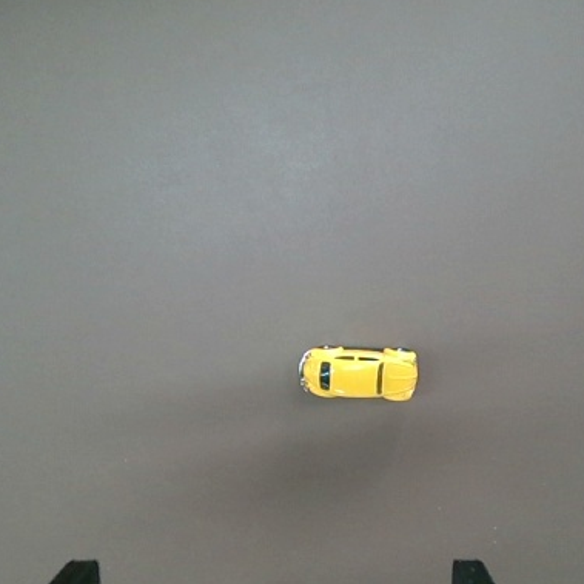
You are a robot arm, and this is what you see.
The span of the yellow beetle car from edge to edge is 1.7 inches.
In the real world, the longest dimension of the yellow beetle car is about 4.3 inches.
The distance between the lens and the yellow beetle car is 21.4 inches.
